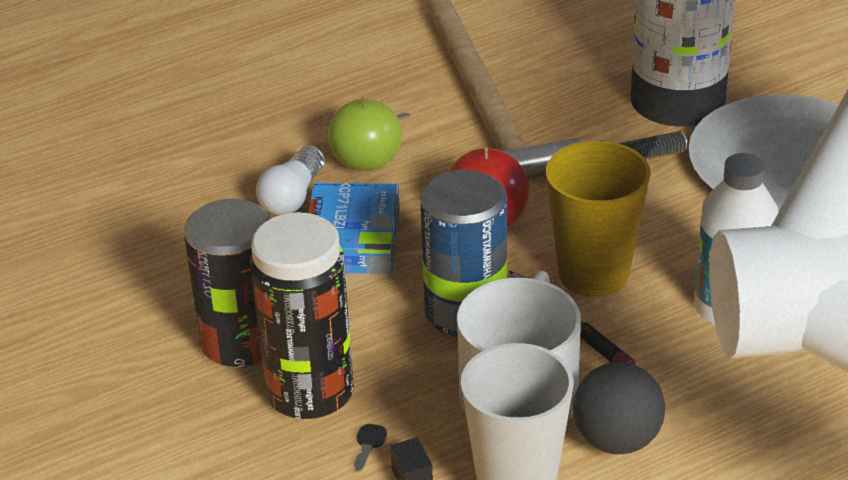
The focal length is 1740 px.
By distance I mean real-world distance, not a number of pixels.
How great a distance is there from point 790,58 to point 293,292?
66.5 centimetres

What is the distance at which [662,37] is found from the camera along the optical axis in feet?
5.045

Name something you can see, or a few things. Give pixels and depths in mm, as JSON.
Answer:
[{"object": "bulb", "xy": [289, 181], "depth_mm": 1479}, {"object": "box", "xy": [361, 222], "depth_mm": 1450}]

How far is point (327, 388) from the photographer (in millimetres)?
1288

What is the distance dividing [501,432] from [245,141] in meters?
0.532

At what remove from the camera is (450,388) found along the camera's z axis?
1.332 m

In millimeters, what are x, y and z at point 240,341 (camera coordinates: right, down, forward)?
(-140, 78, 1334)

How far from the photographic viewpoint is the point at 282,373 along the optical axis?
1.278 m

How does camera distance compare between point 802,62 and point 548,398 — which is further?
point 802,62

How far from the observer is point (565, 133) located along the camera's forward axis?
158.7 centimetres

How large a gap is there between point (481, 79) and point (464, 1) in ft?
0.602

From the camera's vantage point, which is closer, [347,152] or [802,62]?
[347,152]

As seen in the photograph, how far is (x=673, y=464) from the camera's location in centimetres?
126.3

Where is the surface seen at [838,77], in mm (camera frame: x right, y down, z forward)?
(391, -153, 1644)

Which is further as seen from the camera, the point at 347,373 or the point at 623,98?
the point at 623,98

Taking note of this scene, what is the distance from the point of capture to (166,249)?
1474mm

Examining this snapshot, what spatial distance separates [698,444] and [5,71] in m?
0.802

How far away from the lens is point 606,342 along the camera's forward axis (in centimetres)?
134.8
